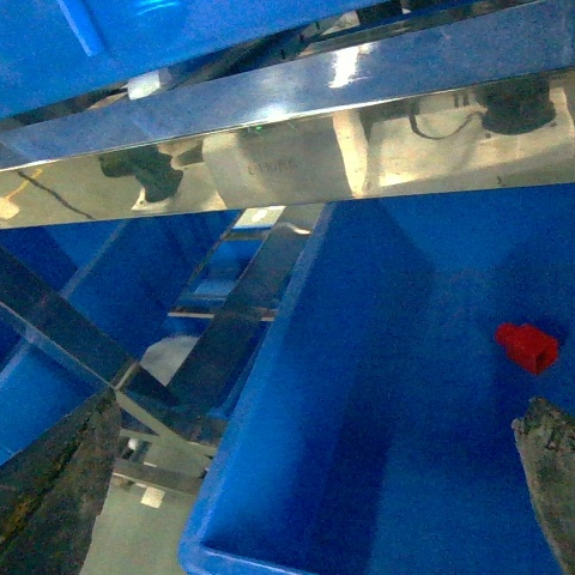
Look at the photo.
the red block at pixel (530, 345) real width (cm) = 4.4
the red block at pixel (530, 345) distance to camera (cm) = 48.9
